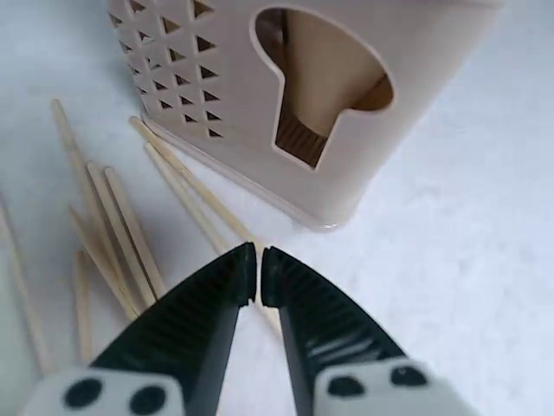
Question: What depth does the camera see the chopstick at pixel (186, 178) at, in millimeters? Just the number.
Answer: 227

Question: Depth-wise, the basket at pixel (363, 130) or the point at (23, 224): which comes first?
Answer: basket at pixel (363, 130)

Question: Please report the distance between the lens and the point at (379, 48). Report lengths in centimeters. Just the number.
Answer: 10.3

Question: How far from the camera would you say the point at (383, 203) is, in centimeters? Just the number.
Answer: 23.5

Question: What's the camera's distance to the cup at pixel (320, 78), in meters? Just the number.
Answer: 0.134

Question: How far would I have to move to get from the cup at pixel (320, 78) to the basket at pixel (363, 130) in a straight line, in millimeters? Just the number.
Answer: 23

